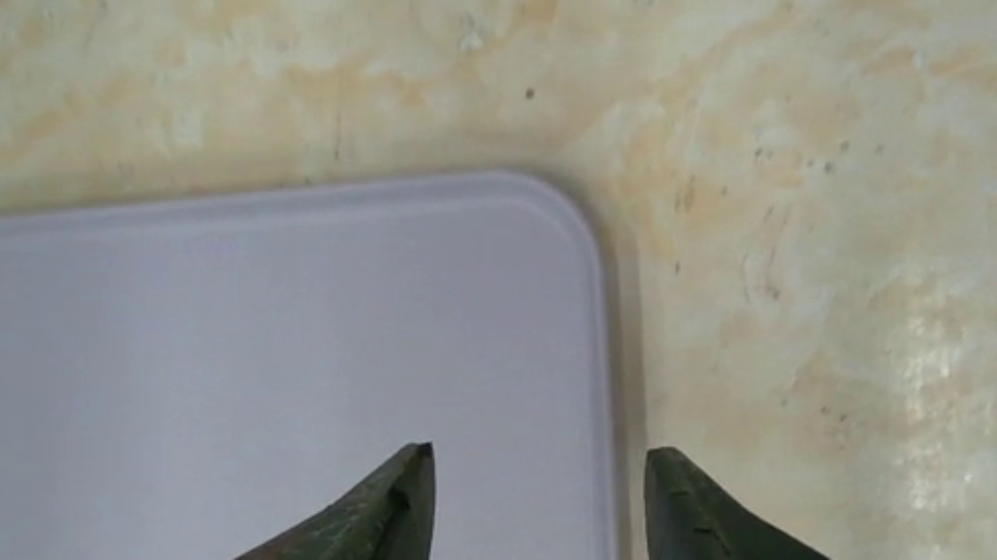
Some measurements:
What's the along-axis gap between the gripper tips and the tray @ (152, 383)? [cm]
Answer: 10.1
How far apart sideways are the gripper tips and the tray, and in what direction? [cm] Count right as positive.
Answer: -14.7
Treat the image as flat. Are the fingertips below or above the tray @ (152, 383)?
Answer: below
